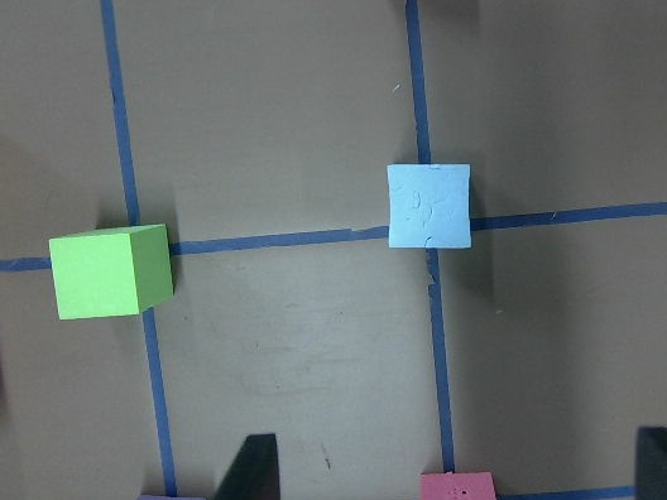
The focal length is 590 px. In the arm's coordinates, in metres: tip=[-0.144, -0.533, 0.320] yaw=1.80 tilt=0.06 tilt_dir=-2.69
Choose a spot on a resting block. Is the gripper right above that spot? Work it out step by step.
Resting block: at (110, 272)
Where the gripper would land: (431, 283)
Gap right in the image ≈ -0.233 m
Gap up in the image ≈ 0.021 m
Image right, in the arm's axes = (cos(yaw), sin(yaw)) = (cos(1.80), sin(1.80)) = (-0.227, 0.974)
Image up, in the arm's axes = (-sin(yaw), cos(yaw)) = (-0.974, -0.227)
Move = gap right · image right + gap up · image up = -0.233 · (-0.227, 0.974) + 0.021 · (-0.974, -0.227) = (0.032, -0.232) m
Target = tip + move = (-0.144, -0.533) + (0.032, -0.232) = (-0.112, -0.765) m
Length of the move = √(0.032² + (-0.232)²) = 0.234 m
Lined up (within 0.02 m)? 0.234 ≥ 0.02, so no
